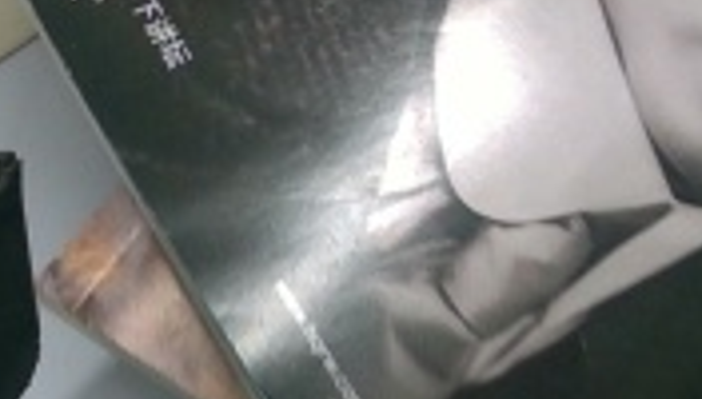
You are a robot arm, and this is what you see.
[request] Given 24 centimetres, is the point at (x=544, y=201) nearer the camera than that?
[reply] yes
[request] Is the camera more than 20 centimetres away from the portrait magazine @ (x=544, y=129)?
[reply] no
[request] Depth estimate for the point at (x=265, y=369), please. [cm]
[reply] That's 10.6 centimetres.
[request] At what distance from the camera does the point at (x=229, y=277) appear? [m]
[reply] Approximately 0.111 metres.
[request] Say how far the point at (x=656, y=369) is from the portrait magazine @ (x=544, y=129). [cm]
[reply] The distance is about 3.8 centimetres.
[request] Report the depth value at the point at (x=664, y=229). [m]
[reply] The camera is 0.124 metres from the point at (x=664, y=229).
